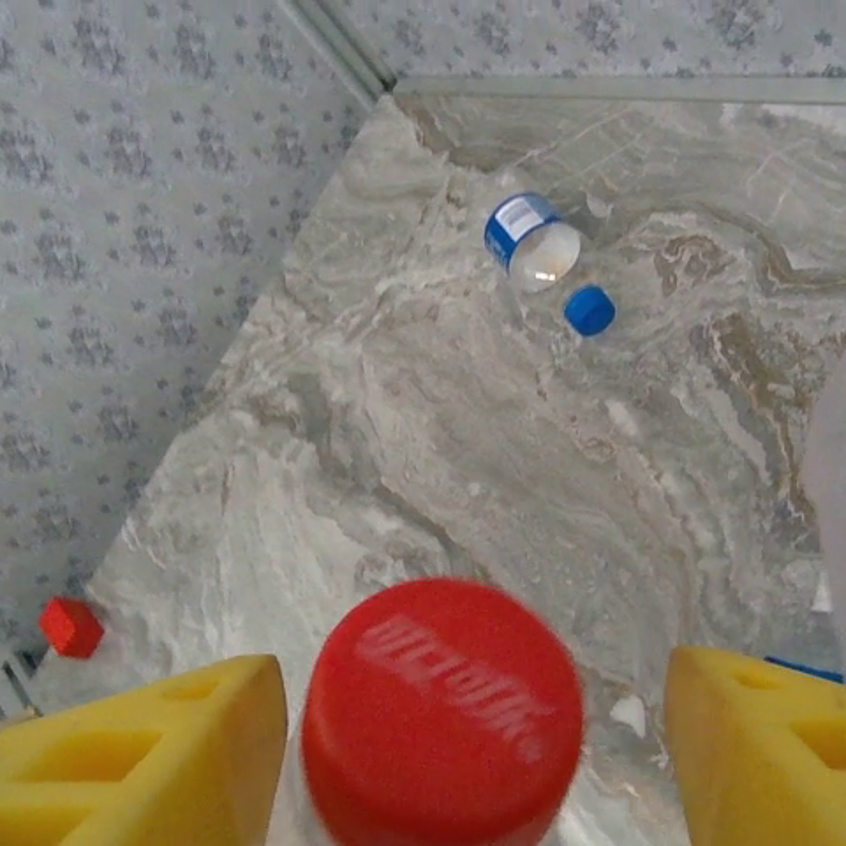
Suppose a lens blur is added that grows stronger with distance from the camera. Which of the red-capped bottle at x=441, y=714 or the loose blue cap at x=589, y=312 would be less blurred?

the red-capped bottle

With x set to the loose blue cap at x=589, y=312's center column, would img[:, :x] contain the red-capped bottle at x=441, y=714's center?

yes

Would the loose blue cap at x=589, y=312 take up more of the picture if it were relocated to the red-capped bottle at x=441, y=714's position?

yes

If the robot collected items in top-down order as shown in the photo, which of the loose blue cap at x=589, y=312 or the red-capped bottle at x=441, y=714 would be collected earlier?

the loose blue cap

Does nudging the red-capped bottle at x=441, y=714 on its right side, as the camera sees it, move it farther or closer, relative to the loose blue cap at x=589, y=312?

farther

